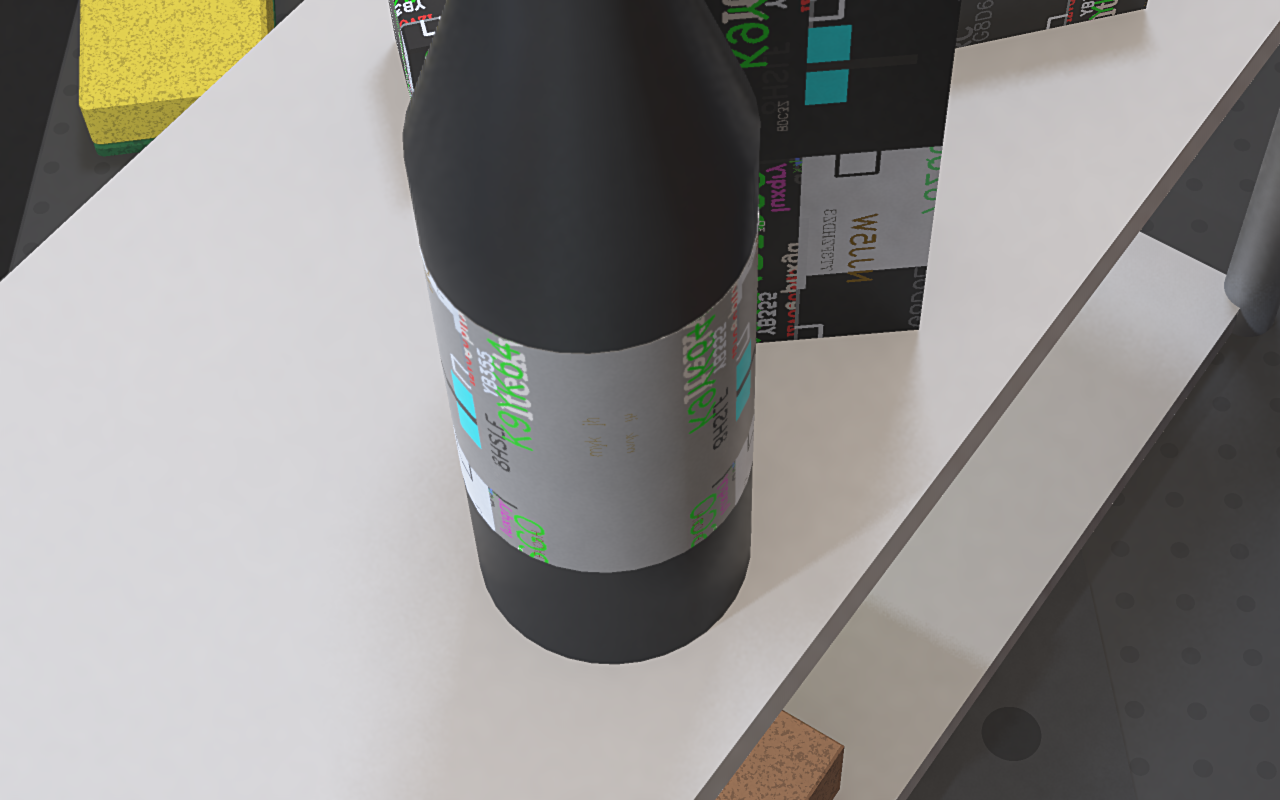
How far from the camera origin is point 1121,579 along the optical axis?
0.704 metres

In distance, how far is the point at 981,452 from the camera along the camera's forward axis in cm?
71.5

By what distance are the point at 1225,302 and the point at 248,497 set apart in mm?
390

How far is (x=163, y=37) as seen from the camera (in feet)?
2.658

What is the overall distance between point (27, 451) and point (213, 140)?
0.320 feet

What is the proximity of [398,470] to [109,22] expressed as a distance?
15.25 inches

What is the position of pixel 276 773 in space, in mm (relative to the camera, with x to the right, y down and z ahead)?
(-75, 77, 451)

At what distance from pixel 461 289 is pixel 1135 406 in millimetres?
407

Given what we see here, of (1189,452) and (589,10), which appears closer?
(589,10)

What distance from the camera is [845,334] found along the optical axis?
1.664 ft

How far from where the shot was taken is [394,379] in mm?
506

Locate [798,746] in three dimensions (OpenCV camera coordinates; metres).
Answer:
(0.045, 0.099, 0.625)

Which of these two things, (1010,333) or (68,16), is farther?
(68,16)

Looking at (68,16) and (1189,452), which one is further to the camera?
(68,16)

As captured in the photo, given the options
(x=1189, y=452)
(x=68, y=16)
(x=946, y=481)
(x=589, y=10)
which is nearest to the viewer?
(x=589, y=10)

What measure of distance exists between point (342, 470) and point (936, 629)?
252 millimetres

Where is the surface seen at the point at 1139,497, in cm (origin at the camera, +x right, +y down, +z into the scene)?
(16.5, 3.2, 72.1)

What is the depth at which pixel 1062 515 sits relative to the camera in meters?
0.701

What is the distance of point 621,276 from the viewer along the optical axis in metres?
0.351

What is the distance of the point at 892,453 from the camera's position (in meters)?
0.490

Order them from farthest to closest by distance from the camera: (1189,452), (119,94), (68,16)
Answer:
(68,16), (119,94), (1189,452)

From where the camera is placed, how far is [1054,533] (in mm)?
698

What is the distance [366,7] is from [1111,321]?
0.979 feet
